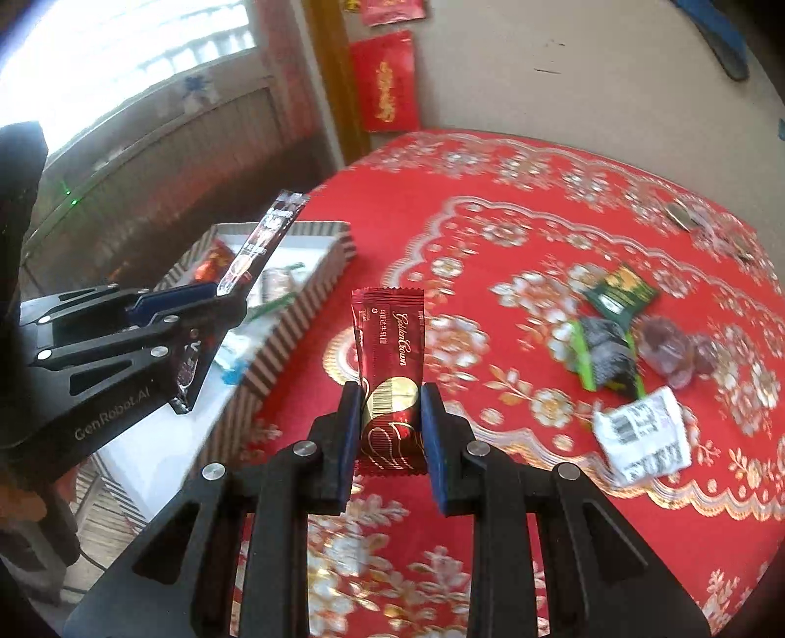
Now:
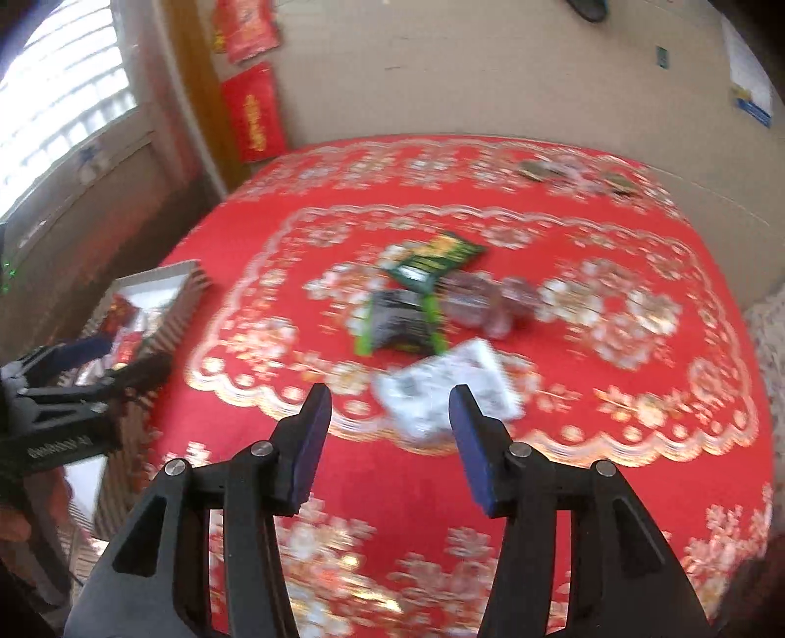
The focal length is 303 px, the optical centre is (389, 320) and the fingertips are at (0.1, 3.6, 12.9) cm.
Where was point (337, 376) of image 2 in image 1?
[541, 403]
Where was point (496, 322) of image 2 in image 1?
[683, 374]
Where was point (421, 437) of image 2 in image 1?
[627, 481]
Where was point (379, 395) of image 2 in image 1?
[597, 434]
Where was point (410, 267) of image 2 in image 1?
[606, 296]
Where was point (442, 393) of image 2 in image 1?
[649, 438]
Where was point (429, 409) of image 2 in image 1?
[641, 455]
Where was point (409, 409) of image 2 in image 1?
[625, 452]
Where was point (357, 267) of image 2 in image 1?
[546, 280]
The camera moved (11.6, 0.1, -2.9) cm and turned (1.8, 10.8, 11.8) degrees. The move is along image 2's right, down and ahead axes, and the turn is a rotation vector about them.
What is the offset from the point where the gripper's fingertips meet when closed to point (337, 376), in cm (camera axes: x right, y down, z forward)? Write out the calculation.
Same point in image 1: (541, 403)
Lens distortion: too large to triangulate
Depth by eye ≈ 22.4 cm
Right of the camera = (x − centre x) × depth ÷ focal length = (337 − 389) × 22.4 ÷ 303 = -3.8 cm
Down from the camera = (y − centre y) × depth ÷ focal length = (376 − 320) × 22.4 ÷ 303 = 4.1 cm
Offset = (right, down, depth) − fingertips = (-3.8, 4.1, 22.4) − (0.1, 3.6, 12.9) = (-3.9, 0.5, 9.5) cm
Between the fingers? no
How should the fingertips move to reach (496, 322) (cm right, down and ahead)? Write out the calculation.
Same point in image 1: (683, 374)
Lens distortion: too large to triangulate
Depth by eye ≈ 21.0 cm
Right of the camera ≈ 7.8 cm
Down from the camera ≈ 0.1 cm
Offset = (right, down, depth) − fingertips = (7.8, 0.1, 21.0) − (0.1, 3.6, 12.9) = (7.7, -3.5, 8.1) cm
Between the fingers? no
